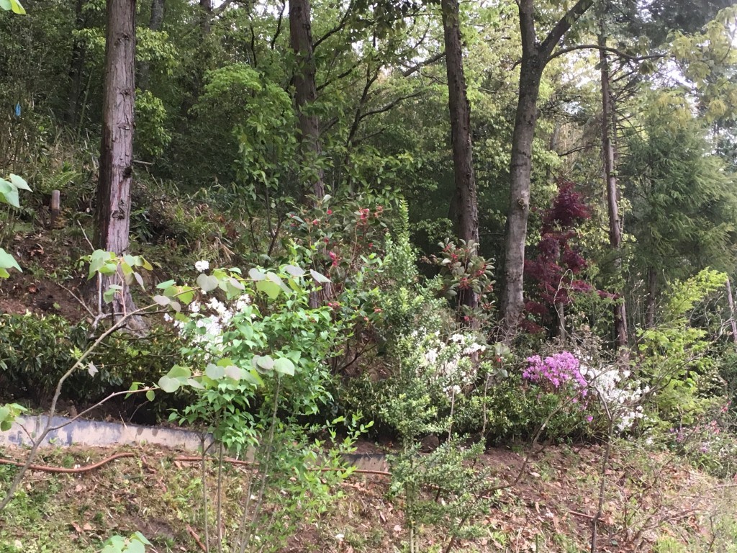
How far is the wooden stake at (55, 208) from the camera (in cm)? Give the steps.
Opposite edges: (55, 189), (55, 227)
Physical size ≈ 38.4 cm
Size in pixels = 227 − 189 = 38 px
Focal length ≈ 510 px
Distance from the camera = focal length × physical size ÷ size in pixels = 510 × 38.4 ÷ 38 = 515.4 cm
